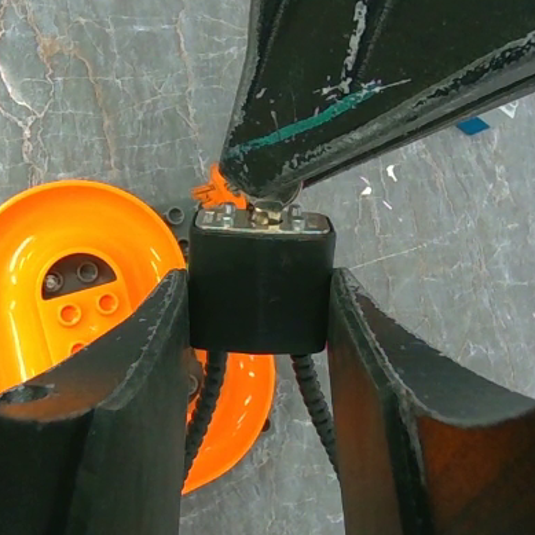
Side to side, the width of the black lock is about 3 cm.
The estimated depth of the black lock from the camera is 13 cm.
